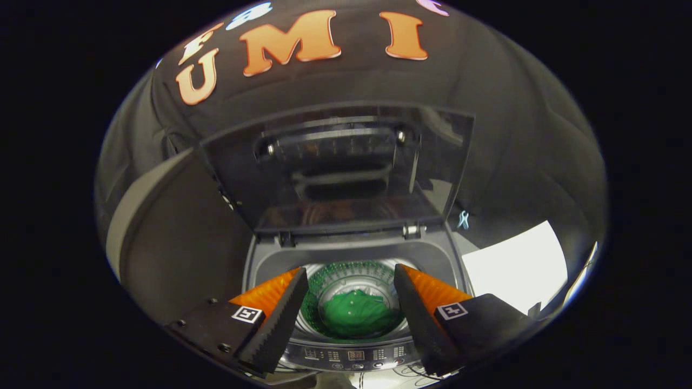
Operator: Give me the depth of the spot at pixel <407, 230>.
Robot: It's roughly 30.1 cm from the lens.
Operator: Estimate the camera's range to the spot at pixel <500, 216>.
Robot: Looks like 82.7 cm.
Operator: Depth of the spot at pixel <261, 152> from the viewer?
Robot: That's 19.7 cm.
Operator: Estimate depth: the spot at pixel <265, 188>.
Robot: The spot at pixel <265, 188> sits about 23.9 cm away.
